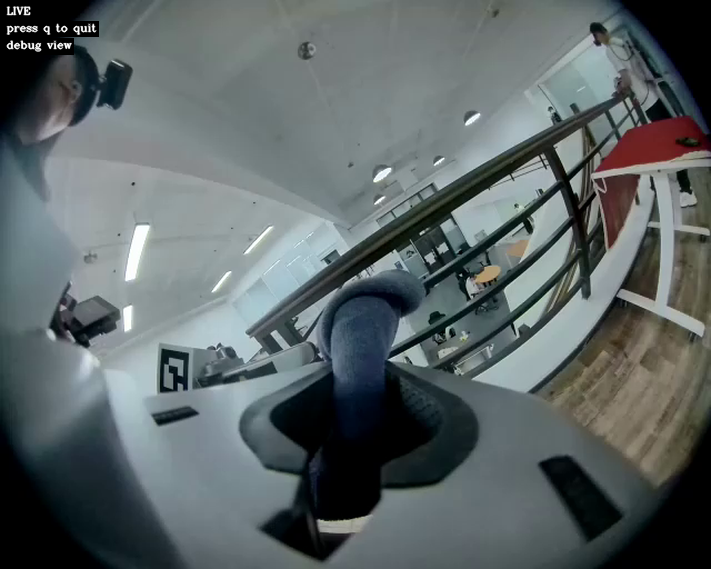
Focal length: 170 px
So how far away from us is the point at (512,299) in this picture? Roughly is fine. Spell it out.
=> seven feet
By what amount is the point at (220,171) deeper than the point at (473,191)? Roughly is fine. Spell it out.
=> two feet
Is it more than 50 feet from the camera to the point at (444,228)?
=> no
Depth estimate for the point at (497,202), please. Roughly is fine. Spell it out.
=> twenty-two feet
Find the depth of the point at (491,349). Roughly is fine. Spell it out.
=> eleven feet
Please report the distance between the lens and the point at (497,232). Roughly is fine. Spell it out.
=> two feet
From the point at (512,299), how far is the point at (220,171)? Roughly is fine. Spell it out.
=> thirteen feet
